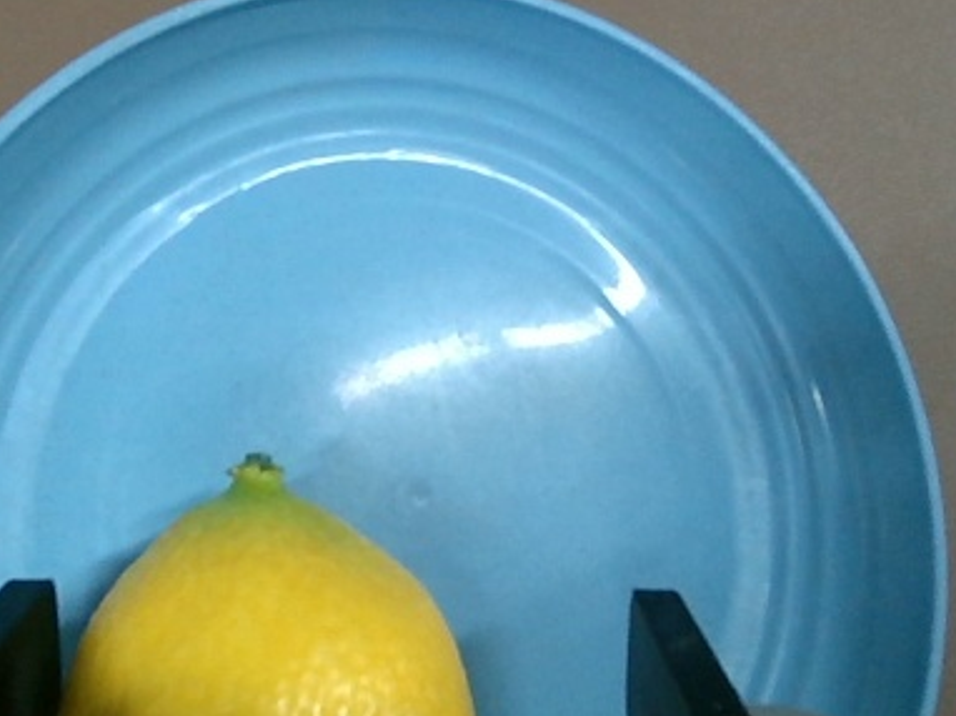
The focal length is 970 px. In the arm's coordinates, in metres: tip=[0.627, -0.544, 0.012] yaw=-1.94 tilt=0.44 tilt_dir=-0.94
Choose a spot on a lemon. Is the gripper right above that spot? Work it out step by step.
Lemon: pixel (271, 692)
Where the gripper would land: (344, 635)
Gap right in the picture ≈ -0.017 m
Gap up in the picture ≈ -0.003 m
Picture right, in the arm's axes = (cos(yaw), sin(yaw)) = (cos(-1.94), sin(-1.94)) = (-0.361, -0.933)
Picture up, in the arm's axes = (-sin(yaw), cos(yaw)) = (0.933, -0.361)
Move = gap right × picture right + gap up × picture up = -0.017 × (-0.361, -0.933) + (-0.003) × (0.933, -0.361) = (0.003, 0.017) m
Target = tip + move = (0.627, -0.544) + (0.003, 0.017) = (0.630, -0.527) m
Distance to move = √(0.003² + 0.017²) = 0.017 m
Lined up (within 0.02 m)? 0.017 < 0.02, so yes
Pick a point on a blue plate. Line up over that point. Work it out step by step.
Blue plate: pixel (599, 211)
Where the gripper would land: (344, 635)
Gap right in the picture ≈ 0.054 m
Gap up in the picture ≈ 0.080 m
Picture right, in the arm's axes = (cos(yaw), sin(yaw)) = (cos(-1.94), sin(-1.94)) = (-0.361, -0.933)
Picture up, in the arm's axes = (-sin(yaw), cos(yaw)) = (0.933, -0.361)
Move = gap right × picture right + gap up × picture up = 0.054 × (-0.361, -0.933) + 0.080 × (0.933, -0.361) = (0.055, -0.079) m
Target = tip + move = (0.627, -0.544) + (0.055, -0.079) = (0.682, -0.623) m
Distance to move = √(0.055² + (-0.079)²) = 0.096 m
Lined up already (within 0.02 m)? 0.096 ≥ 0.02, so no
